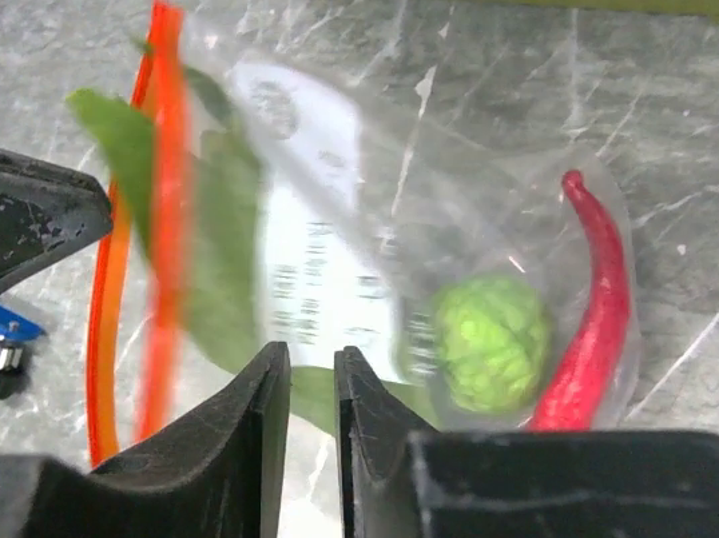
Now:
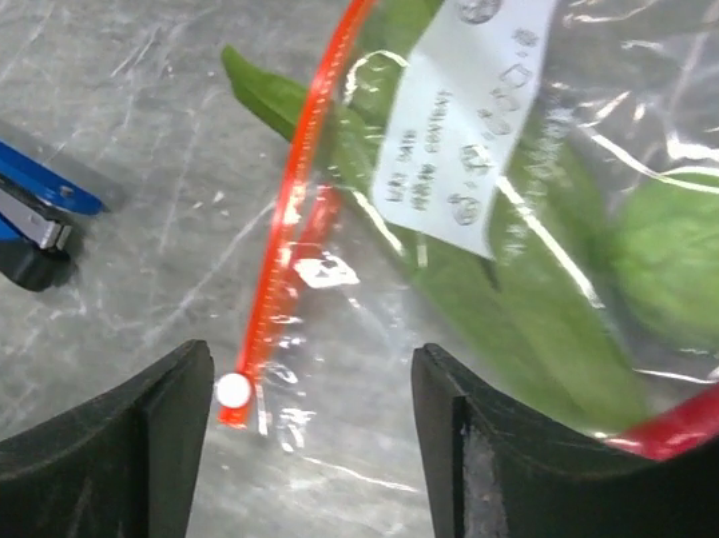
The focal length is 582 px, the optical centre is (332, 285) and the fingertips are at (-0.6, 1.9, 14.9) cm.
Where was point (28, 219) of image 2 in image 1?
out of view
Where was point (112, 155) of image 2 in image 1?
[47, 293]
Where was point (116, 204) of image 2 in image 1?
[51, 328]
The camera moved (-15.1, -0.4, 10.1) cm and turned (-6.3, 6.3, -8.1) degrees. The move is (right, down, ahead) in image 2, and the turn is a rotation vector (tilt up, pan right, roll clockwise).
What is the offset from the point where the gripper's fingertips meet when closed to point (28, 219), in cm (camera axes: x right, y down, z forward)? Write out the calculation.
Same point in image 1: out of view, so can't triangulate
Depth ≈ 32.5 cm
Right of the camera = (x - centre x) · depth / focal length = (28 - 332) · 32.5 / 582 = -17.0 cm
Down from the camera = (y - centre y) · depth / focal length = (219 - 285) · 32.5 / 582 = -3.7 cm
From the fingertips = (right, down, depth) - fingertips = (-17.0, -3.7, 32.5) - (-0.6, 1.9, 14.9) = (-16.4, -5.6, 17.6) cm
Between the fingers? no
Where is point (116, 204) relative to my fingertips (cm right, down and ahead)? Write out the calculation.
Same point in image 1: (51, 328)
Lens distortion: small
Without the rotation = (51, 328) rotated by (6.3, -6.3, 8.1) degrees = (-32, 217)
Shift in x = -32 - 116 = -148 px
Pixels from centre = -32 - 332 = -364 px
Depth = (focal length · move right - pixels from centre · move ahead) / shift = (582 · (-15.1) - (-364) · 10.1) / (-148) = (-8788.2 - (-3676.4)) / (-148) = -5111.8 / (-148) = 34.5 cm
Right of the camera = (x - centre x) · depth / focal length = (116 - 332) · 34.5 / 582 = -12.8 cm
Down from the camera = (y - centre y) · depth / focal length = (204 - 285) · 34.5 / 582 = -4.8 cm
From the fingertips = (right, down, depth) - fingertips = (-12.8, -4.8, 34.5) - (-0.6, 1.9, 14.9) = (-12.2, -6.7, 19.6) cm
Between the fingers? no
